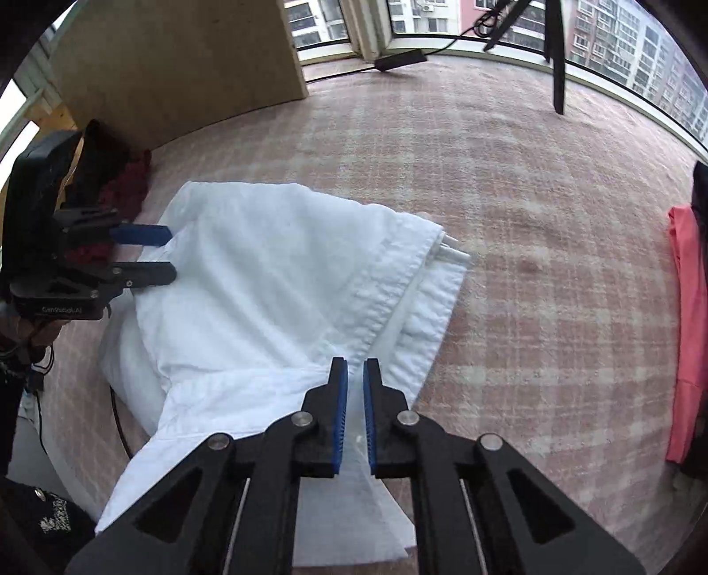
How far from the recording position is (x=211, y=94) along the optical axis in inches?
9.94

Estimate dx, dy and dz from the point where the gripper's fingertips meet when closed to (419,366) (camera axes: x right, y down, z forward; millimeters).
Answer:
(31, -1, 1)

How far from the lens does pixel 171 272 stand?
16.0 centimetres

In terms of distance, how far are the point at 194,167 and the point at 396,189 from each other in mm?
278

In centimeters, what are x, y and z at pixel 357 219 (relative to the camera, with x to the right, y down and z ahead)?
(0.1, -4.3, 15.0)

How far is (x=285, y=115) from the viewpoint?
0.929 ft

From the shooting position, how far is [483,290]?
15.9 cm

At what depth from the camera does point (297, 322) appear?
0.143 meters

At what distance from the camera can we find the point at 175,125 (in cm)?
29.1

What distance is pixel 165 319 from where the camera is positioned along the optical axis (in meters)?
0.148

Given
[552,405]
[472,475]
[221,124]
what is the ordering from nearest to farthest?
1. [472,475]
2. [552,405]
3. [221,124]

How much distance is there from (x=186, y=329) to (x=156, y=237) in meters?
0.097

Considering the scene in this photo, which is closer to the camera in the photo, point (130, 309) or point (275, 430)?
point (275, 430)

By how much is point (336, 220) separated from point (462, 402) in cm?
12.7

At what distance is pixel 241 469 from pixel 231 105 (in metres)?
0.391

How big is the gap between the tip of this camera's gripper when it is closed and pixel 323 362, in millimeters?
17

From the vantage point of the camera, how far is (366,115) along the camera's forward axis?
0.811 ft

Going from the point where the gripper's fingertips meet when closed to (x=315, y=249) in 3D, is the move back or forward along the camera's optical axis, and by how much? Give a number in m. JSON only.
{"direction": "forward", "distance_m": 0.022}

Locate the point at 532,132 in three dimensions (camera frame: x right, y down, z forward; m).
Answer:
(0.181, -0.167, 0.198)

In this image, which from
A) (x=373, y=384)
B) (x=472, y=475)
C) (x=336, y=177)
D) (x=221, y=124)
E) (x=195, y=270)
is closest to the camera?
(x=472, y=475)

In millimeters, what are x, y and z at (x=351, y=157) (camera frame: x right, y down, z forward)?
(-4, -124, 224)

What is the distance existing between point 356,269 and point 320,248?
25mm

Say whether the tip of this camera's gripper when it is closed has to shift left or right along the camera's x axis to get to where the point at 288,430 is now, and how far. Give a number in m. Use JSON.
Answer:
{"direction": "left", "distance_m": 0.021}

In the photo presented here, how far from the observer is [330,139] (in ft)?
0.793

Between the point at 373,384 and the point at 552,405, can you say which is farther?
the point at 552,405

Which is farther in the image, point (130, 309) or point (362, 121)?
point (362, 121)

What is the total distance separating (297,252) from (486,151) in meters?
0.187
